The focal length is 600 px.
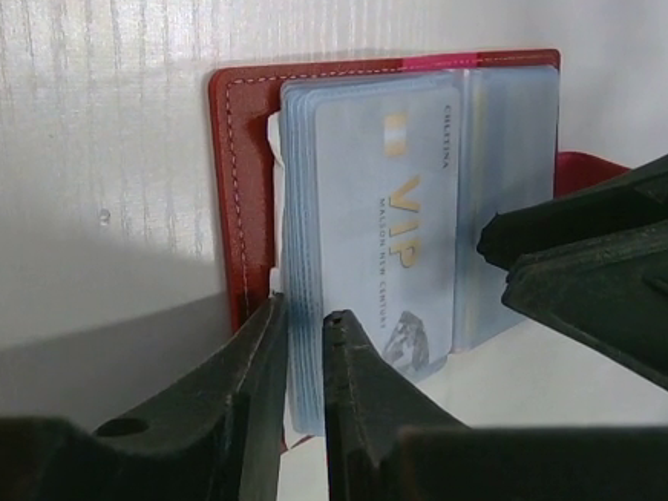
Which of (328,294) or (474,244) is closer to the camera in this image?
(328,294)

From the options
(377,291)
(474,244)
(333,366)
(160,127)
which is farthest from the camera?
(474,244)

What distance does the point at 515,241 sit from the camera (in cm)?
19.3

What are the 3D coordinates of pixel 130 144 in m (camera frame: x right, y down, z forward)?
(-0.041, -0.022, 0.122)

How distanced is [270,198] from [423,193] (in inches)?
2.04

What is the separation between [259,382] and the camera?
0.323ft

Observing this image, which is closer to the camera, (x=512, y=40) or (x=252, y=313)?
(x=252, y=313)

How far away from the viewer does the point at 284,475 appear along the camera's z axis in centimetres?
17.5

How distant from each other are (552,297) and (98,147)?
0.388 feet

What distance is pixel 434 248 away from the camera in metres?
0.186

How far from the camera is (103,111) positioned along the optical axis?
0.117 m

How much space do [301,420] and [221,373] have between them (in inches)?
2.92

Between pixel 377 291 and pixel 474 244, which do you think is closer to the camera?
pixel 377 291

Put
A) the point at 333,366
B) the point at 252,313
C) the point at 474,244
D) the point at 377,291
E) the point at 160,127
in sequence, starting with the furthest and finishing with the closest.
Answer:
the point at 474,244 → the point at 377,291 → the point at 252,313 → the point at 160,127 → the point at 333,366

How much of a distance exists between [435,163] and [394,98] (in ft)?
0.089

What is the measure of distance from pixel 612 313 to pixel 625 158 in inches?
7.10

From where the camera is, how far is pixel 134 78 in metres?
0.119

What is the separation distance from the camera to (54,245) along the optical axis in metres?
0.115

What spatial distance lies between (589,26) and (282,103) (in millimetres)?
176

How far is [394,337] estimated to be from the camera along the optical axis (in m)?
0.181

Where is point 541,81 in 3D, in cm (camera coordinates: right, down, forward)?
(7.6, -6.2, 21.8)

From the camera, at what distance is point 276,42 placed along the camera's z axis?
0.464ft

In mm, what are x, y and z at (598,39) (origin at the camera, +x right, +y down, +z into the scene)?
(116, -93, 261)
